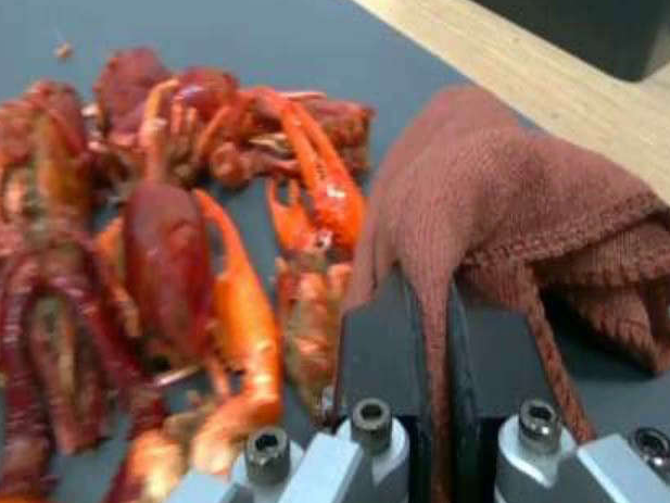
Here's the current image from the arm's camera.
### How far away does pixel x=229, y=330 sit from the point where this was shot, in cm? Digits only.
14.6

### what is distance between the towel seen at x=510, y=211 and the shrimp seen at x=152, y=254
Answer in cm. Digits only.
9.5

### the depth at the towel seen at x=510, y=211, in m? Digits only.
0.132

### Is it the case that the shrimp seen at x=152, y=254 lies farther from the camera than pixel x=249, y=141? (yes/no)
No

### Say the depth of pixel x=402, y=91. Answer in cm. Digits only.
30.3

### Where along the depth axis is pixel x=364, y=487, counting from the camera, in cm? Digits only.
7.4

